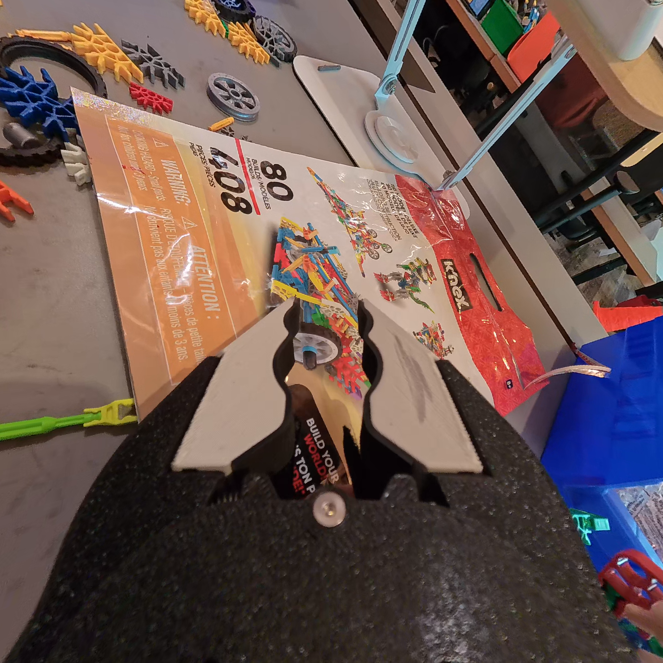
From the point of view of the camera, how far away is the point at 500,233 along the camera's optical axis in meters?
0.399

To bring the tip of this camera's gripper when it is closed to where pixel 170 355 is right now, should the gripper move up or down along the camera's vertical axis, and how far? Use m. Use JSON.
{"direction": "down", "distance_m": 0.025}

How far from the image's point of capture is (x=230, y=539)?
47 mm

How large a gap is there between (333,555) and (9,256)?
166 millimetres

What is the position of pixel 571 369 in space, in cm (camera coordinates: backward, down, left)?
(-24.3, 3.3, -21.0)

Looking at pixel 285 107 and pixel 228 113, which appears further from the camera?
pixel 285 107

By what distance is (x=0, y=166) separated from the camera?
0.410 ft

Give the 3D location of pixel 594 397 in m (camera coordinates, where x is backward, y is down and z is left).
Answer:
(-0.278, 0.066, -0.262)

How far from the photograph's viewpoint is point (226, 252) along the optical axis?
152mm

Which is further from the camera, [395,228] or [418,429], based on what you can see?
[395,228]

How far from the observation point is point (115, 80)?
171 mm

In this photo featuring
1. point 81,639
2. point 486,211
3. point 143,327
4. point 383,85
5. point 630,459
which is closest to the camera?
point 81,639

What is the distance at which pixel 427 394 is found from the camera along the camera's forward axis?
81mm

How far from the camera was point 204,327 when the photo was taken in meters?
0.130

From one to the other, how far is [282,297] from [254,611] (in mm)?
147

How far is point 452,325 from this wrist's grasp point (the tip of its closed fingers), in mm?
147

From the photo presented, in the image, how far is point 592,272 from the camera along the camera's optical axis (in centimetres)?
153.0

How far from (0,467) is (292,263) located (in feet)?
0.508

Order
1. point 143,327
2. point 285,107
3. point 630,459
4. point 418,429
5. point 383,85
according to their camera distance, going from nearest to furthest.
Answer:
point 418,429 → point 143,327 → point 630,459 → point 285,107 → point 383,85

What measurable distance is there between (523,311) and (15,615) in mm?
438

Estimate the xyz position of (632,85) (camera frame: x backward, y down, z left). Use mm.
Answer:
(-163, -144, -177)

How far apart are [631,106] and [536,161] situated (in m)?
1.236

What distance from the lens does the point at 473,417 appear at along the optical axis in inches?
2.93

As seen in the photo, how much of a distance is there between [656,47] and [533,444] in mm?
282

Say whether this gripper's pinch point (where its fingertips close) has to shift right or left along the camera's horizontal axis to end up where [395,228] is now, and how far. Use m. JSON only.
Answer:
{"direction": "right", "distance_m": 0.058}

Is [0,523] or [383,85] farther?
[383,85]

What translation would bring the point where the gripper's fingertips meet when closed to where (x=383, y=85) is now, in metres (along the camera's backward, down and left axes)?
(-0.173, -0.272, -0.060)
